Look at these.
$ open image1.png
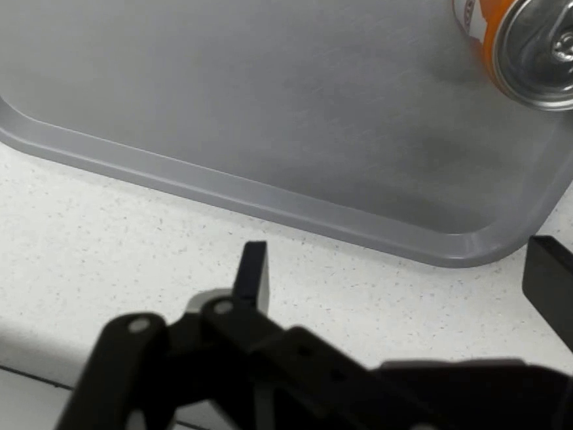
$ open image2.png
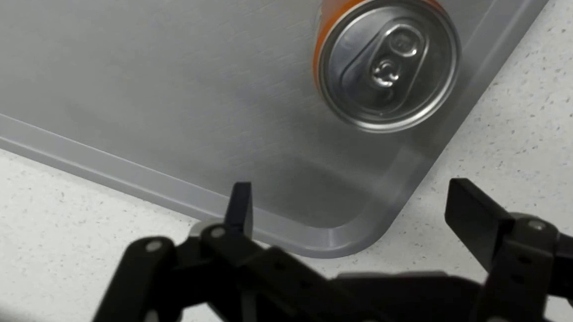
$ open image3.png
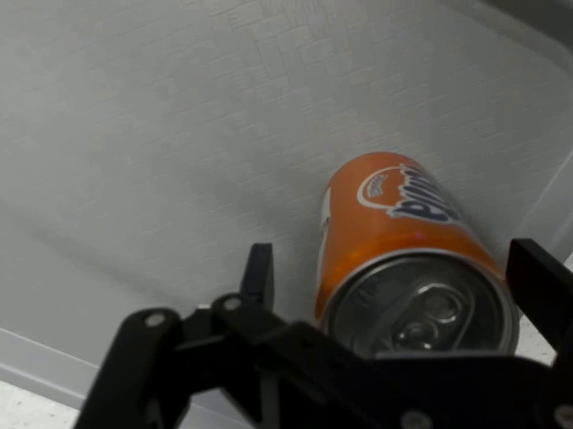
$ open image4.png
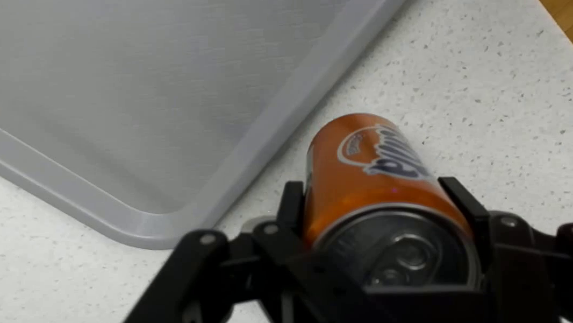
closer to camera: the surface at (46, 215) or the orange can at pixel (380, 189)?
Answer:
The orange can at pixel (380, 189).
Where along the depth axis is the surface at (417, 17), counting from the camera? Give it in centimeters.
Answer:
Approximately 21.2 centimetres.
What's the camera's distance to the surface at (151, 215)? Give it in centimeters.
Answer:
Approximately 28.4 centimetres.
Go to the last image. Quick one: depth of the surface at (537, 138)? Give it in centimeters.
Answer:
Approximately 23.6 centimetres.
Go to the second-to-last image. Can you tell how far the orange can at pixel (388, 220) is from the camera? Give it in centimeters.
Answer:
Approximately 13.6 centimetres.
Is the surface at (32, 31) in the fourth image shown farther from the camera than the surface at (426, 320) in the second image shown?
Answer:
Yes.
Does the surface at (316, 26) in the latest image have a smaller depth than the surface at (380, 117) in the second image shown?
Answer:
No.
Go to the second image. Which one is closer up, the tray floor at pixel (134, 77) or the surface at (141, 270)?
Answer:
The surface at (141, 270).
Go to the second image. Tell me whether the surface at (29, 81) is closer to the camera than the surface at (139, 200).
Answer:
Yes.
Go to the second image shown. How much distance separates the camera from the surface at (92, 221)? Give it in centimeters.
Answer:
Approximately 33.6 centimetres.
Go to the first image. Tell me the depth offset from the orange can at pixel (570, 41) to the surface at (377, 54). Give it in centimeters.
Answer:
Approximately 11.5 centimetres.
